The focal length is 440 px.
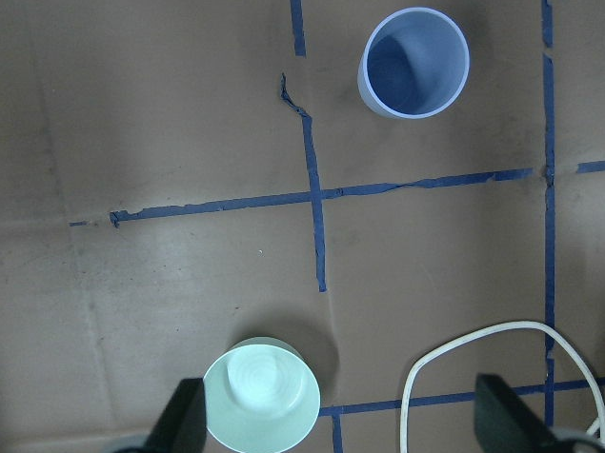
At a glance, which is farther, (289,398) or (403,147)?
(289,398)

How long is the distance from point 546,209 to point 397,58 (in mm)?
216

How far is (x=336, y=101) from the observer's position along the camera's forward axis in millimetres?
427

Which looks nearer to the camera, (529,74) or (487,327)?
(529,74)

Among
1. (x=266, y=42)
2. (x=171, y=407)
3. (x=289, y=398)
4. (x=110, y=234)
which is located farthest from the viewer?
(x=289, y=398)

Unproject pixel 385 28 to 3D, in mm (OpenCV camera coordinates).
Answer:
(64, -154, 338)

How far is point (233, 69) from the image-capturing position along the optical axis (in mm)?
420

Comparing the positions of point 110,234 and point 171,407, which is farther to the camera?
point 110,234

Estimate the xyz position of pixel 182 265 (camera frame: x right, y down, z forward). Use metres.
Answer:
(-0.123, 0.040, 0.454)

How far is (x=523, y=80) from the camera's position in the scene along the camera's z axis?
0.424m

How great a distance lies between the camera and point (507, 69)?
0.422m

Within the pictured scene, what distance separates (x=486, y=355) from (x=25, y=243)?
0.496 m

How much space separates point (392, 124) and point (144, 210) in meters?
0.261

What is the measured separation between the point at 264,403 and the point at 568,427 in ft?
1.125

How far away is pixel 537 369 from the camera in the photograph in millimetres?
477

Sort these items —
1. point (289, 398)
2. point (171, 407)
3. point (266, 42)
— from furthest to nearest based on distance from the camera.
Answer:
point (289, 398) → point (266, 42) → point (171, 407)

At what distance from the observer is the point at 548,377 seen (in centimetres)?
47.9

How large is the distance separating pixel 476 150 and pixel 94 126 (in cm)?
37.6

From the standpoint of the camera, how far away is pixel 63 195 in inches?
17.34

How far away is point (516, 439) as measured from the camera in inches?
4.58

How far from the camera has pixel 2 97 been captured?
1.386ft

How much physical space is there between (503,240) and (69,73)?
0.459 m

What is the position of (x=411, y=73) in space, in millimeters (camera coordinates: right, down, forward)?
(103, -146, 417)
